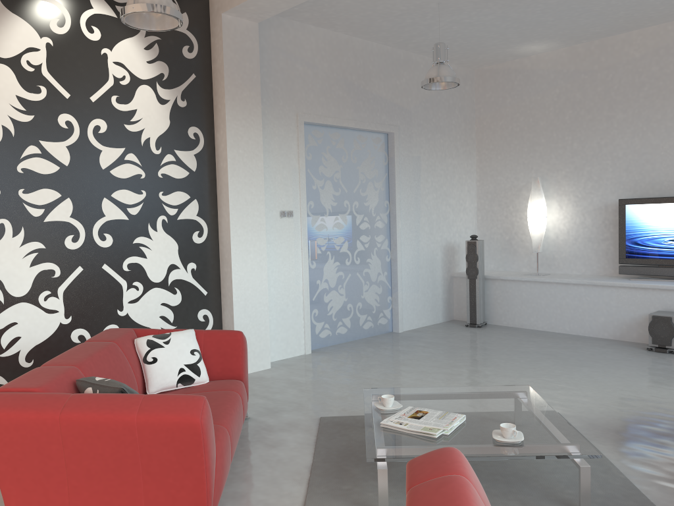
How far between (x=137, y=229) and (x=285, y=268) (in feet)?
5.37

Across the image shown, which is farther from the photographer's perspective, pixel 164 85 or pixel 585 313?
pixel 585 313

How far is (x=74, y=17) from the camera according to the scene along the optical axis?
15.0 ft

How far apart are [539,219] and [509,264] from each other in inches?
37.5

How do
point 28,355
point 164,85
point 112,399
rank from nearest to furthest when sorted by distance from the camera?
point 112,399 → point 28,355 → point 164,85

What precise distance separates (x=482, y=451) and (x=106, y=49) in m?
4.15

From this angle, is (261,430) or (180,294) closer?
(261,430)

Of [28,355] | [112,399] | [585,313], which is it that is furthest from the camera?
[585,313]

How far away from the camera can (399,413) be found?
3286 mm

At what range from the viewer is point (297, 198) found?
6.14m

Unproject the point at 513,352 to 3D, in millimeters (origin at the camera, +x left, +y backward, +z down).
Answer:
(-1828, -6037, 1031)

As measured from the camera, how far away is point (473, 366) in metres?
5.53

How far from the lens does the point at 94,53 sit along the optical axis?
15.3 ft

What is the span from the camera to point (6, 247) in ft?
14.0

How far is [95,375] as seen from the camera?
9.98 feet

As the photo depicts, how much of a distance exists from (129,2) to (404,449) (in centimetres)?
304

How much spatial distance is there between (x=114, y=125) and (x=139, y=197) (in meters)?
0.62

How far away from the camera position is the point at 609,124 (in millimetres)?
7002

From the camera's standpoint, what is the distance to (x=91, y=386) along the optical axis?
2.70 metres

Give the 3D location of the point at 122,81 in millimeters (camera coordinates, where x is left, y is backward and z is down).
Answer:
(1780, -4835, -1420)

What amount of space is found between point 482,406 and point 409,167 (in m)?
4.39

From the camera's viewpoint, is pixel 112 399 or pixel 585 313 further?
pixel 585 313

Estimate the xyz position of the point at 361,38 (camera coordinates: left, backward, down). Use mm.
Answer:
(-277, -6724, -2468)
